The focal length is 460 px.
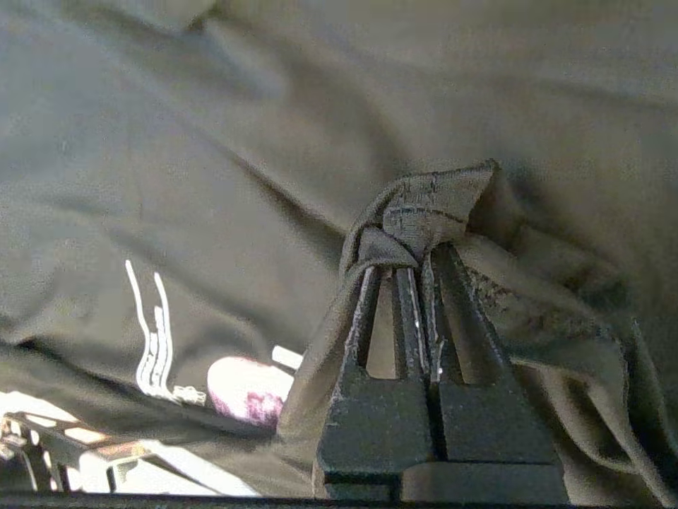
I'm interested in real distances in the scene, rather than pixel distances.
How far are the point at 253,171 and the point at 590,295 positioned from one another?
4.82 inches

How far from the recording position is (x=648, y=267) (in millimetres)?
117

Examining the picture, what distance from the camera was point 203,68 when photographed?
6.06 inches

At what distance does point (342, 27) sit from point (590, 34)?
0.064 meters

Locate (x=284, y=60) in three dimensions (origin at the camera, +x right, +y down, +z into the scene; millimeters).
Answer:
(-16, -60, 141)

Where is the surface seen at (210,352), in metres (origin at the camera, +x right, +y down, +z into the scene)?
(-0.067, 0.051, 0.242)

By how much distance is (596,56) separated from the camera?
0.098m

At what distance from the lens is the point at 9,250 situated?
0.311m

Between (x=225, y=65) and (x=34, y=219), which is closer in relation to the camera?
(x=225, y=65)

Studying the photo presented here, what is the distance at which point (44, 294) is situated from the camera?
0.311 meters

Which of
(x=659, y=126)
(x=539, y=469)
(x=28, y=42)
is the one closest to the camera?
(x=539, y=469)

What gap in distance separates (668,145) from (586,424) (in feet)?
0.256

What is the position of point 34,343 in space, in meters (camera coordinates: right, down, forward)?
(-0.224, 0.066, 0.349)

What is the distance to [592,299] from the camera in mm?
118

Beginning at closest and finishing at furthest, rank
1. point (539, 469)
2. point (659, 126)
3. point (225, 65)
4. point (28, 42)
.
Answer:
point (539, 469), point (659, 126), point (225, 65), point (28, 42)

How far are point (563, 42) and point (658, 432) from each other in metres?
0.100

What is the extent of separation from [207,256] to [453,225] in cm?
13.6

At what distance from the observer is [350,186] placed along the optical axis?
144 mm

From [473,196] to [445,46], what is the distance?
3.9 centimetres

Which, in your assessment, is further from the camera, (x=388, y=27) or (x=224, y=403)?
(x=224, y=403)

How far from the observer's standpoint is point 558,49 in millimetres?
102

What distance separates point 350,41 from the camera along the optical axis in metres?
0.127

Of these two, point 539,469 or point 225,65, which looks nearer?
point 539,469
